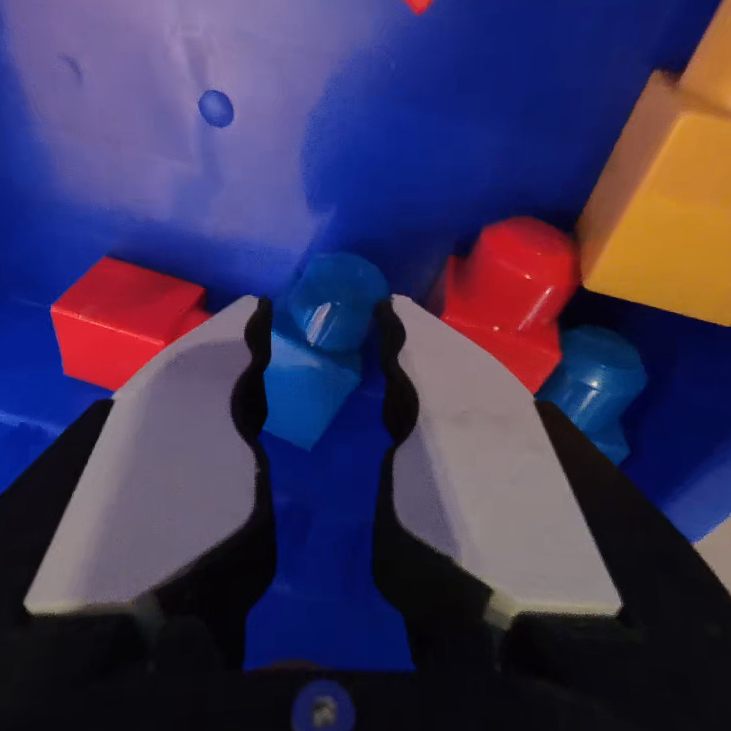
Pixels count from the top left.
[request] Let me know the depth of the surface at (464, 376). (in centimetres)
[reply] 10.0
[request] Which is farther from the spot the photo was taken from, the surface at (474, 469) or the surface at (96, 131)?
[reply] surface at (96, 131)
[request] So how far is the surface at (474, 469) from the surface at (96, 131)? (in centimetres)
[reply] 14.3
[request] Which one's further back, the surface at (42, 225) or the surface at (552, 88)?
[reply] surface at (42, 225)
